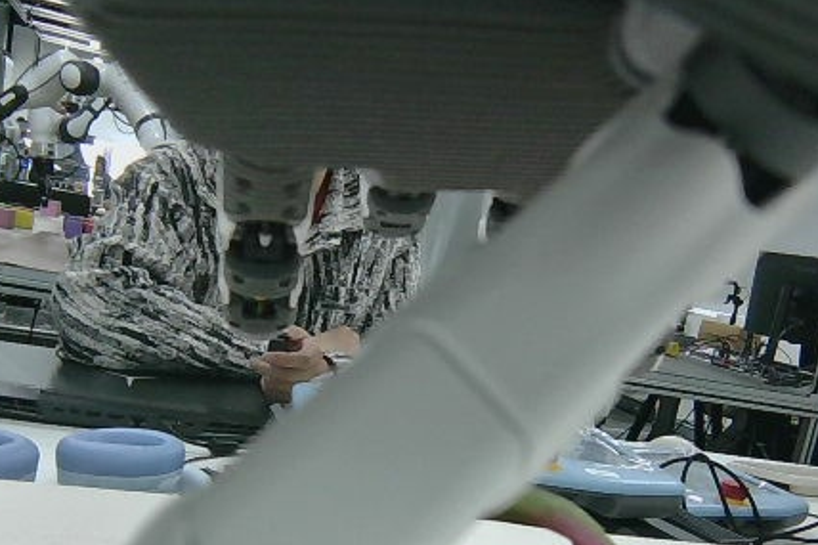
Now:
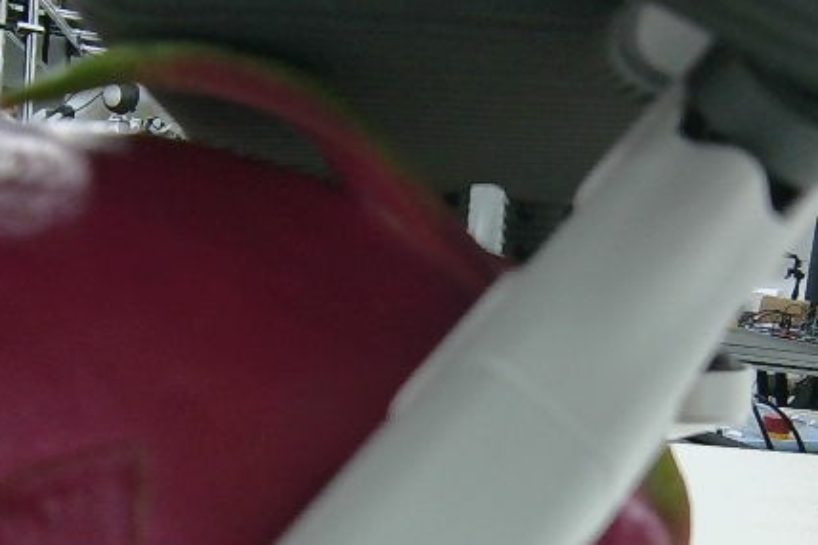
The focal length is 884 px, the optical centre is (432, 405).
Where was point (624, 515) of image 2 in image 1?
out of view
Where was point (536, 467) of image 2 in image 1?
out of view
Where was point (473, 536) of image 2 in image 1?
out of view
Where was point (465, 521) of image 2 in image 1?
out of view
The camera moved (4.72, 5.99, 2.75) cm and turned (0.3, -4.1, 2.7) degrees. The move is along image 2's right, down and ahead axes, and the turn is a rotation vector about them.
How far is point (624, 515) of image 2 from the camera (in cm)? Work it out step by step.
Match in image 1: out of view, so can't triangulate
Depth by eye ~ 9.3 cm
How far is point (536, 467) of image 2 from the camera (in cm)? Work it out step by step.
Match in image 1: out of view, so can't triangulate
Depth by eye ~ 6.3 cm
